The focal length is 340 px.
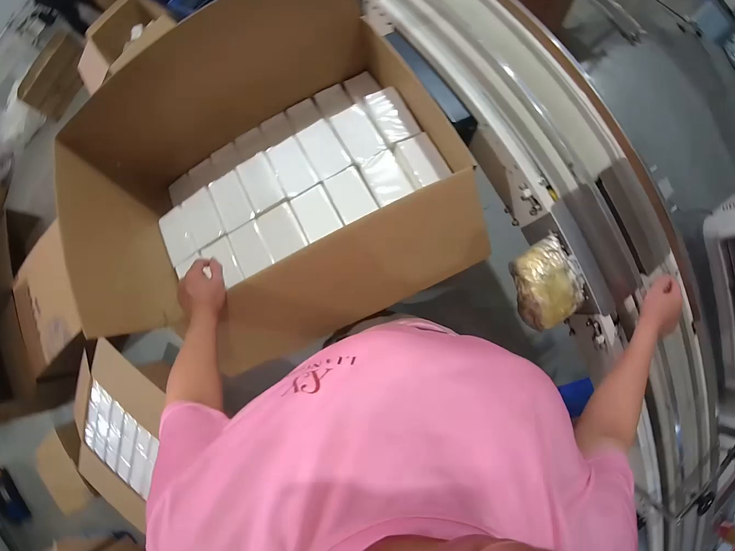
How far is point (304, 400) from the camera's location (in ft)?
0.774

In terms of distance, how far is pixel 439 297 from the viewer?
112.7 centimetres

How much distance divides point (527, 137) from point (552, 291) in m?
0.264

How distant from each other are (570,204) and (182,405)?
63.7cm

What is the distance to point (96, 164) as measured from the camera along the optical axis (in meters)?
0.481

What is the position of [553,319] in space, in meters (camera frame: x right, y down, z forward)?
(0.302, 0.072, 0.480)

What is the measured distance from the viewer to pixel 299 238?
1.989 feet

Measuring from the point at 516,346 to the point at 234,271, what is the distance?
0.974m

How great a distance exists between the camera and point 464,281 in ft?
3.581

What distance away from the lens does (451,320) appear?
3.626ft

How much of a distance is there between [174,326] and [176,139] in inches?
14.86

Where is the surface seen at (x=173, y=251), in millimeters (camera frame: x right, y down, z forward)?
(-413, -49, 629)

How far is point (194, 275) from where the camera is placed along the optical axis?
484 millimetres

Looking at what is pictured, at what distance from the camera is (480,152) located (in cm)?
59.4

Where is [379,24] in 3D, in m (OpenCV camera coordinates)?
(0.027, -0.563, 0.597)

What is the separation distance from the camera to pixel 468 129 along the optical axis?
22.30 inches
